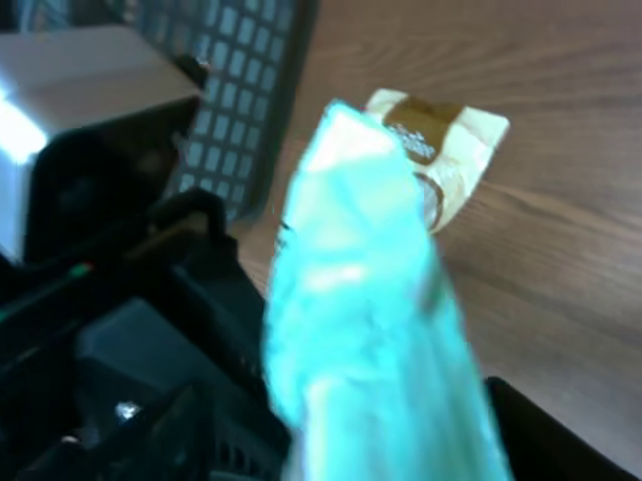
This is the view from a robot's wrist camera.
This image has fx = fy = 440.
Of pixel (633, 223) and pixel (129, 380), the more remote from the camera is pixel (633, 223).
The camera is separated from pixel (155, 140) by 10.2 centimeters.
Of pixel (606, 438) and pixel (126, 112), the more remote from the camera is pixel (606, 438).
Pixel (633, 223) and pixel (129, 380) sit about 31.1 centimeters from each other.
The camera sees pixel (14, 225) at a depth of 8.9 centimeters.
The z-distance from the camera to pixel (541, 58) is 33.4 centimeters.
